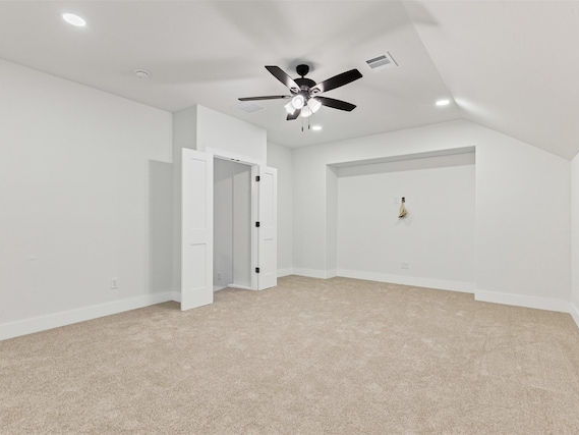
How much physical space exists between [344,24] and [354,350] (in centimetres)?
276

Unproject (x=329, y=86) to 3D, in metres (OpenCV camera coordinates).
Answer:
(0.37, -1.24, 3.03)

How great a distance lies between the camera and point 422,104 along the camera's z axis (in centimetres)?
432

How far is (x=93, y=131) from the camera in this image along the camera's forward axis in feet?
12.9

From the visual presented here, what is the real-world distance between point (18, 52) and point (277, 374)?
380cm

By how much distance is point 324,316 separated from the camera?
393 cm

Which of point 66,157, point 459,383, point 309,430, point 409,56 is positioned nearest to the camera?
point 309,430

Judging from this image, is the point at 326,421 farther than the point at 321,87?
No

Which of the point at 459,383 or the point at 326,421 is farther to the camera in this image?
the point at 459,383

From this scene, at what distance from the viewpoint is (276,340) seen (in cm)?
312

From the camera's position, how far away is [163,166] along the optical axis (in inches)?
183

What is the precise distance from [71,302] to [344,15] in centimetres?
405

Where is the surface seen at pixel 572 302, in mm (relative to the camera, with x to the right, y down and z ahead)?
(3514, 1049, 3970)

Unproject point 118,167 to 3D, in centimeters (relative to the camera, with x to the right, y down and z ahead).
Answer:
(-221, -65, 417)

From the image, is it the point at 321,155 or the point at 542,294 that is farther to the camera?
the point at 321,155

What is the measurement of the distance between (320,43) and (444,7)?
3.71 feet

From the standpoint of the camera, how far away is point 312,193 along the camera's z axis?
263 inches

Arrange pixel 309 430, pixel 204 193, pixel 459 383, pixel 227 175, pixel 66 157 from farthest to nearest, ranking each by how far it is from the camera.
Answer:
pixel 227 175
pixel 204 193
pixel 66 157
pixel 459 383
pixel 309 430

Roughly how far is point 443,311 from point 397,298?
75 centimetres

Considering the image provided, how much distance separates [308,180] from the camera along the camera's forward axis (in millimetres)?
6744

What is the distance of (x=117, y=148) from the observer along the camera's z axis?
164 inches

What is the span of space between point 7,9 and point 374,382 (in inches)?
155

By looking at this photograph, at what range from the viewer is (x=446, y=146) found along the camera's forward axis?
5113mm
